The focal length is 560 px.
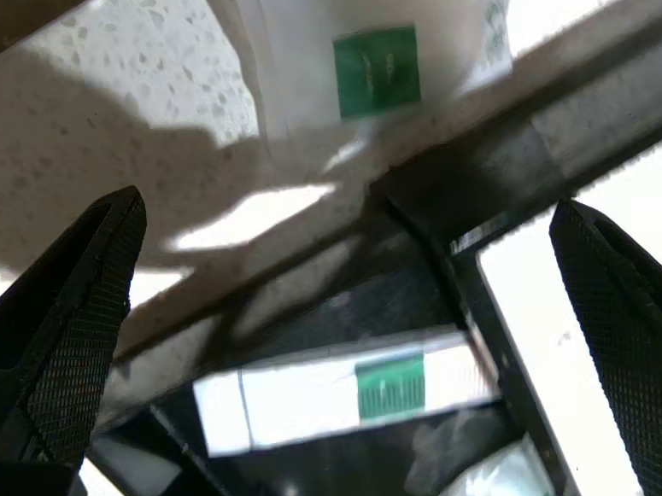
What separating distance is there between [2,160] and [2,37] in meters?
0.266

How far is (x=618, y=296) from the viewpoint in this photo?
103 mm

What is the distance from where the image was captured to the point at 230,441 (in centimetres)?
22.6

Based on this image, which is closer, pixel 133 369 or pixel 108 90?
pixel 108 90

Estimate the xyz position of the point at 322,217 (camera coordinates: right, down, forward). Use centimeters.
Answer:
(-0.3, -1.2, 21.4)

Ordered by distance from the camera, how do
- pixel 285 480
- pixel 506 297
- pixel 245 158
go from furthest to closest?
1. pixel 285 480
2. pixel 245 158
3. pixel 506 297

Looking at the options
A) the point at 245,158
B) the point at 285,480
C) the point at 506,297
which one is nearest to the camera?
the point at 506,297

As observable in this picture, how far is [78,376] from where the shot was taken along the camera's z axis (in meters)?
0.092

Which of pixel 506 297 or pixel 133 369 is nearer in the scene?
pixel 506 297

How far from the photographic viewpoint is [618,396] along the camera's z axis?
0.343ft

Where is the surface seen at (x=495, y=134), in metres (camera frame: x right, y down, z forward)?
(0.061, -0.043, 0.209)

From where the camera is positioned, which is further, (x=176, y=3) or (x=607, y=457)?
(x=607, y=457)

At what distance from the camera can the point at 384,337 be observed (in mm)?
224

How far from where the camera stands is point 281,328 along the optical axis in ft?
0.706

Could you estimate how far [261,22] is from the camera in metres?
0.162

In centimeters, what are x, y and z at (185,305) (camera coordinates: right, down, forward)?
(-5.6, 2.2, 21.3)

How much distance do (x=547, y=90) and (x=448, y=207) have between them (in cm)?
8.3

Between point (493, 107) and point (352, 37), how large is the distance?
72 mm

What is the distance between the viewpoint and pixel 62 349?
85mm

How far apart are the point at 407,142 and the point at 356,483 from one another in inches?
6.05

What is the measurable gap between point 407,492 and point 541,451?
0.086m

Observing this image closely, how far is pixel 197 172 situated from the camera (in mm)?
196

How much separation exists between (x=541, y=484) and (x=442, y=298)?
3.72 inches
